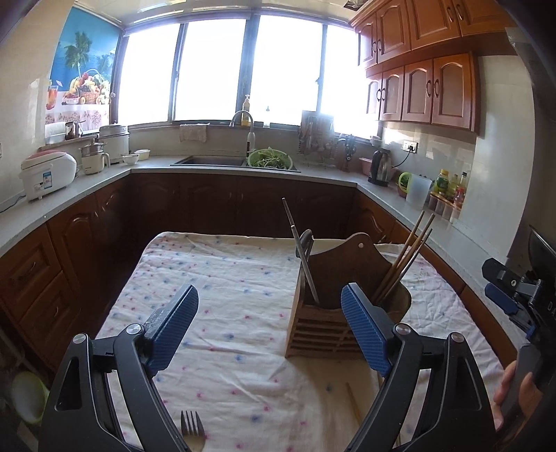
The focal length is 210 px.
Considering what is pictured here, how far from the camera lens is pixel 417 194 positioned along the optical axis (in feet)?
2.925

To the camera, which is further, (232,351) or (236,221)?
(236,221)

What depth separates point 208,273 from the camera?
43.8cm

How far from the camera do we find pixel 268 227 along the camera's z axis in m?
1.340

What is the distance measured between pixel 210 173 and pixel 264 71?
116.8cm

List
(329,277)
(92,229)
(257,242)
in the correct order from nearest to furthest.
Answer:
(329,277), (257,242), (92,229)

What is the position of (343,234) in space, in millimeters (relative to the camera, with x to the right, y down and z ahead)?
(512, 42, 1375)

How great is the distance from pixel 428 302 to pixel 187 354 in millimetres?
515

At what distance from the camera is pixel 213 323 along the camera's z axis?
323 millimetres

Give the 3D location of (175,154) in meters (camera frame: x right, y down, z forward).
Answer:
(-0.768, -0.617, 1.610)

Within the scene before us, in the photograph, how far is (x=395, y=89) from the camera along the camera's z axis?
1058mm

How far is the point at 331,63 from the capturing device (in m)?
1.482

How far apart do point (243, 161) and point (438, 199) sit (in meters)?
1.329

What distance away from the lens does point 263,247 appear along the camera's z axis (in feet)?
1.739

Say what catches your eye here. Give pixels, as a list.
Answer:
- fork (192, 426)

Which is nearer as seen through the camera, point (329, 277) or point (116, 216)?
point (329, 277)

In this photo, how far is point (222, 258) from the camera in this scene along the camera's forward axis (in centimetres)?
49.2

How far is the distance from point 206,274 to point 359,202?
102.9 cm
